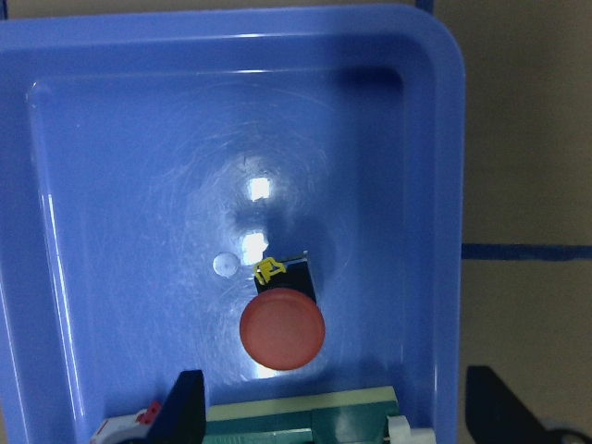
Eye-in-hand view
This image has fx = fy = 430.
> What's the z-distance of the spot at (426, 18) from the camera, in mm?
209 mm
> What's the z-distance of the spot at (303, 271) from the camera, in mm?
229 mm
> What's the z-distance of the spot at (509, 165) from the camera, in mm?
246 mm
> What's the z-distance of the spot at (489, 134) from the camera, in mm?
242 mm
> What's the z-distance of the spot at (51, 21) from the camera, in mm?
204 mm
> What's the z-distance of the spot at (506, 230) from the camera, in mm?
253 mm
